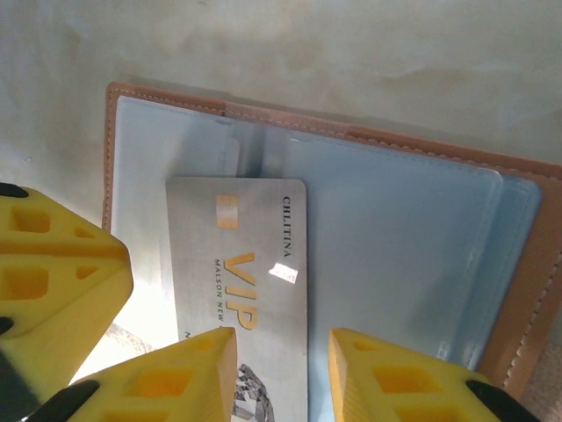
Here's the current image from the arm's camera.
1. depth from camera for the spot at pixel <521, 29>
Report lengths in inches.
3.0 inches.
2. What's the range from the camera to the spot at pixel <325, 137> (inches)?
4.0 inches.
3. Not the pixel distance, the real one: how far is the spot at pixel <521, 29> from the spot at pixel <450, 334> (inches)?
2.9 inches.
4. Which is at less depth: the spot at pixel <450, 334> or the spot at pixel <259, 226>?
The spot at pixel <450, 334>.
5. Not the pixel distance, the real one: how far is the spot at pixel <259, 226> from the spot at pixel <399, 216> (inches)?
1.6 inches.
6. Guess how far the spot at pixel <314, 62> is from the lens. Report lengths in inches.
4.0 inches.
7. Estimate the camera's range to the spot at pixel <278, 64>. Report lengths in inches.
4.2 inches.
